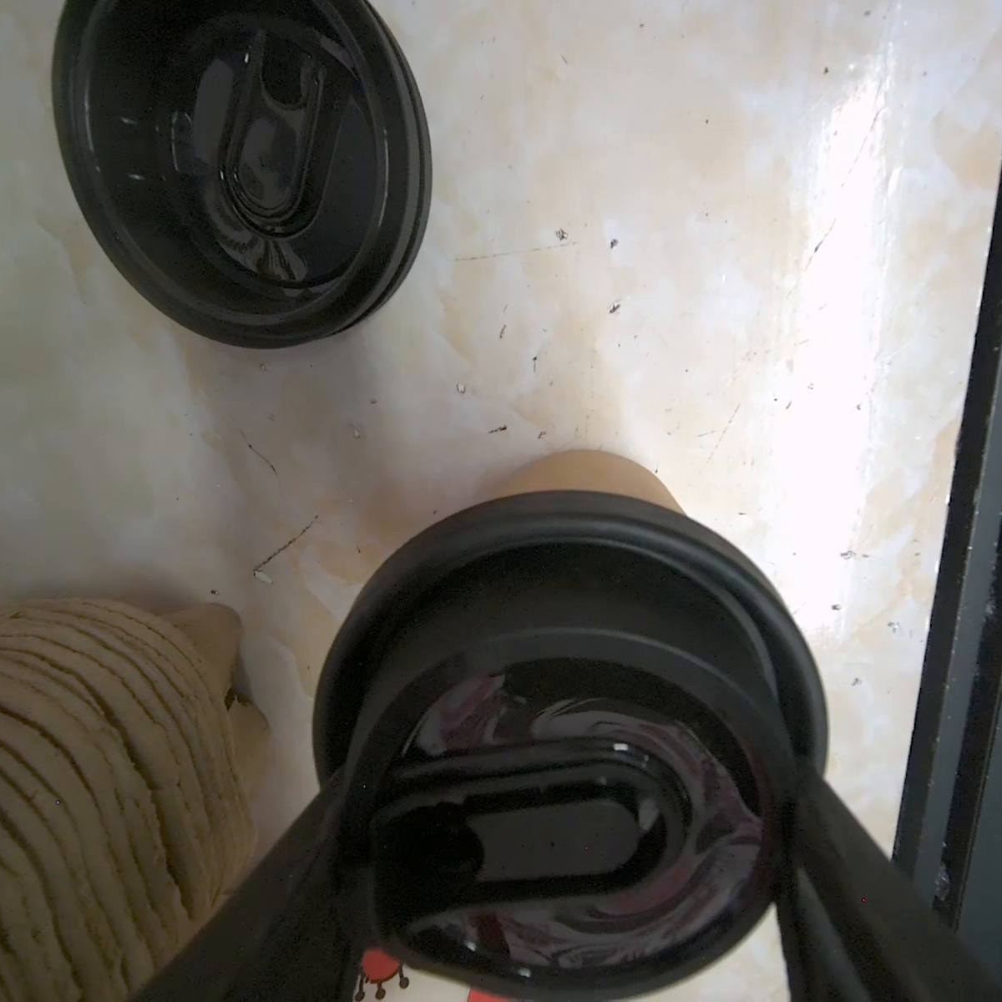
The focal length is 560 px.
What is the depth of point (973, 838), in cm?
20.8
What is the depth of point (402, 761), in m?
0.08
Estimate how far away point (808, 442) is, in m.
0.18
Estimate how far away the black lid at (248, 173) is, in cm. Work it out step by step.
Real size ≈ 9.1 cm
Opposite edges: (68, 173), (429, 173)
Apparent size = 429 - 68 = 361 px
Distance = focal length * real size / apparent size = 560 * 9.1 / 361 = 14.1 cm
